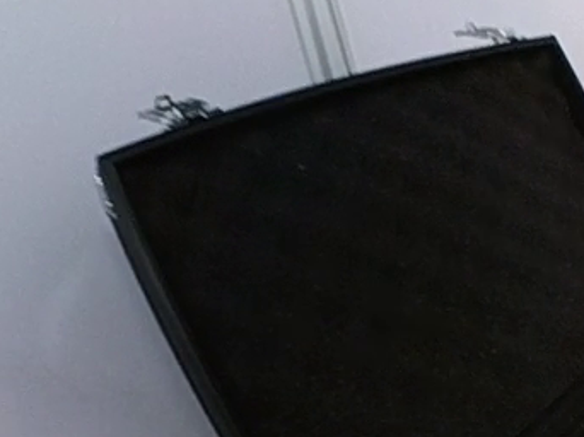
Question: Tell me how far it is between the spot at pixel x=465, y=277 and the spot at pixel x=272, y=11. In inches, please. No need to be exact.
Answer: 12 inches

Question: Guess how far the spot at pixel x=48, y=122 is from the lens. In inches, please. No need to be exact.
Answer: 11 inches

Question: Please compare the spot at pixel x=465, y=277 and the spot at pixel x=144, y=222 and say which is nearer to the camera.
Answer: the spot at pixel x=144, y=222

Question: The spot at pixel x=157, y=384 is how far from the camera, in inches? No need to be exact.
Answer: 12 inches

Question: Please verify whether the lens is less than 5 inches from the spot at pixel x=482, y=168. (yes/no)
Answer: no

